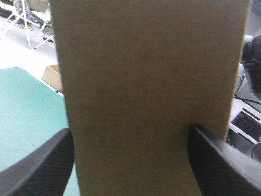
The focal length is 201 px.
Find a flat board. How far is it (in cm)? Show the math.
Location: (150, 90)
Opposite edges: (64, 98), (232, 98)
Apparent size = 232 − 64 = 168 px
True size ≈ 9.3 cm
Depth = focal length × true size / apparent size = 201 × 9.3 / 168 = 11.1 cm
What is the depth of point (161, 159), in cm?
12.6
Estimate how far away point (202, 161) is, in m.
0.100
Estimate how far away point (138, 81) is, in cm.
11.0
